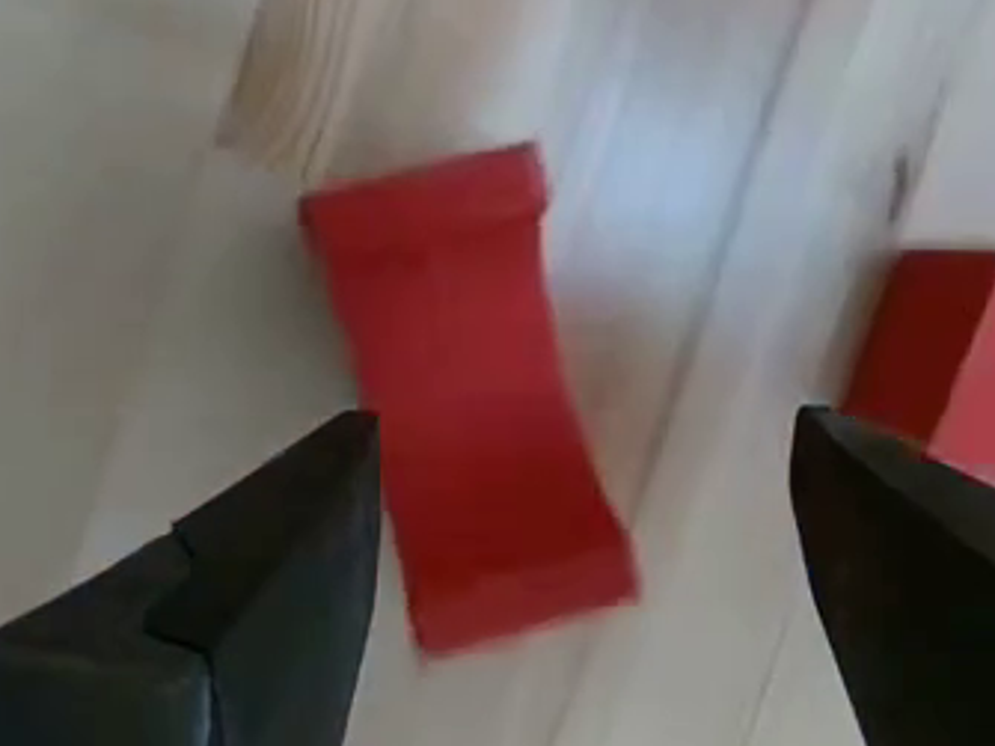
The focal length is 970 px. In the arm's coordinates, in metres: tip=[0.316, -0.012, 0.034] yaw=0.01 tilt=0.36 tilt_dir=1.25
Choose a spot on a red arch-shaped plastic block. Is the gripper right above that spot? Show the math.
Red arch-shaped plastic block: pixel (467, 396)
Where the gripper would land: (550, 429)
Error right in the image ≈ -0.011 m
Error up in the image ≈ 0.004 m
Image right, in the arm's axes = (cos(yaw), sin(yaw)) = (cos(0.01), sin(0.01)) = (1.000, 0.010)
Image up, in the arm's axes = (-sin(yaw), cos(yaw)) = (-0.010, 1.000)
Move = error right × image right + error up × image up = -0.011 × (1.000, 0.010) + 0.004 × (-0.010, 1.000) = (-0.011, 0.004) m
Goal = tip + move = (0.316, -0.012) + (-0.011, 0.004) = (0.305, -0.008) m
Length of the move = √((-0.011)² + 0.004²) = 0.012 m
Lined up (within 0.02 m)? 0.012 < 0.02, so yes
